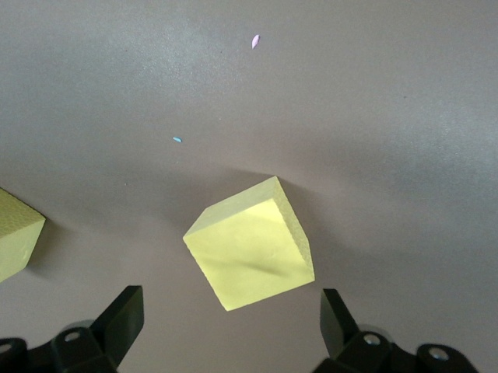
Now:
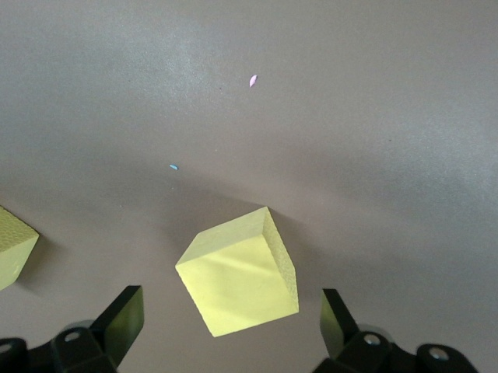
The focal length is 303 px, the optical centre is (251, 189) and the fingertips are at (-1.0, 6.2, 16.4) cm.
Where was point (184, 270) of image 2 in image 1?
[193, 241]
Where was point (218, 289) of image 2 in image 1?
[228, 260]
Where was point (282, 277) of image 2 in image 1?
[296, 245]
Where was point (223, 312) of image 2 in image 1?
[235, 284]
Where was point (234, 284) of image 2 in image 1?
[245, 255]
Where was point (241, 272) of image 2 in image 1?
[252, 241]
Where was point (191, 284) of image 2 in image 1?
[200, 255]
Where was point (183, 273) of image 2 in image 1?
[191, 244]
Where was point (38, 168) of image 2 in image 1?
[40, 149]
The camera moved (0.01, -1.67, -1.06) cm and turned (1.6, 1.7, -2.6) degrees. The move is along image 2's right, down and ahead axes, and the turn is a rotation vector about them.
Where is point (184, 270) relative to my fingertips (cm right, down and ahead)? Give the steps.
Match in image 1: (193, 241)
Lens distortion: small
With the camera's turn undone = (193, 241) rotated by (-1.6, -1.7, 2.6) degrees = (181, 247)
Parallax in y = 247 - 270 = -23 px
Pixels from centre = 247 - 189 = 58 px
Depth = (focal length × move down - pixels from centre × move ahead) / parallax = (303 × (-1.67) - 58 × (-1.06)) / (-23) = (-506.01 - (-61.48)) / (-23) = -444.53 / (-23) = 19.3 cm
Right of the camera = (x - centre x) × depth / focal length = (184 - 251) × 19.3 / 303 = -4.3 cm
Down from the camera = (y - centre y) × depth / focal length = (270 - 189) × 19.3 / 303 = 5.2 cm
From the fingertips = (right, down, depth) - fingertips = (-4.3, 5.2, 19.3) - (-1.0, 6.2, 16.4) = (-3.3, -1.0, 2.9) cm
Between the fingers? no
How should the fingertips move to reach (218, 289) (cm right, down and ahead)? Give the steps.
Match in image 1: (228, 260)
Lens distortion: small
With the camera's turn undone = (228, 260) rotated by (-1.6, -1.7, 2.6) degrees = (215, 268)
Parallax in y = 268 - 289 = -21 px
Pixels from centre = 268 - 189 = 79 px
Depth = (focal length × move down - pixels from centre × move ahead) / parallax = (303 × (-1.67) - 79 × (-1.06)) / (-21) = (-506.01 - (-83.74)) / (-21) = -422.27 / (-21) = 20.1 cm
Right of the camera = (x - centre x) × depth / focal length = (218 - 251) × 20.1 / 303 = -2.2 cm
Down from the camera = (y - centre y) × depth / focal length = (289 - 189) × 20.1 / 303 = 6.6 cm
From the fingertips = (right, down, depth) - fingertips = (-2.2, 6.6, 20.1) - (-1.0, 6.2, 16.4) = (-1.2, 0.4, 3.7) cm
Between the fingers? no
